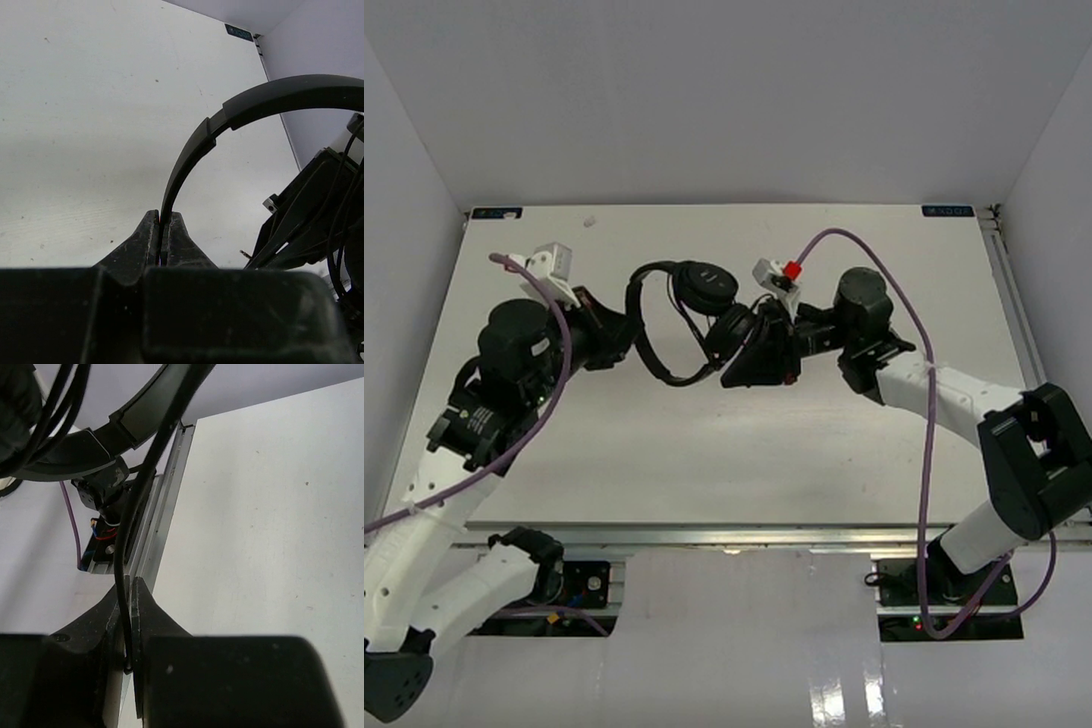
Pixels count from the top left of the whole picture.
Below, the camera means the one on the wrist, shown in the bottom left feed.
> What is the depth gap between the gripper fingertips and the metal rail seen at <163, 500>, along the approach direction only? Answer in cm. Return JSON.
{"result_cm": 35.0}
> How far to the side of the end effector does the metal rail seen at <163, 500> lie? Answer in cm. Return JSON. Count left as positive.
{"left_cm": -4.0}
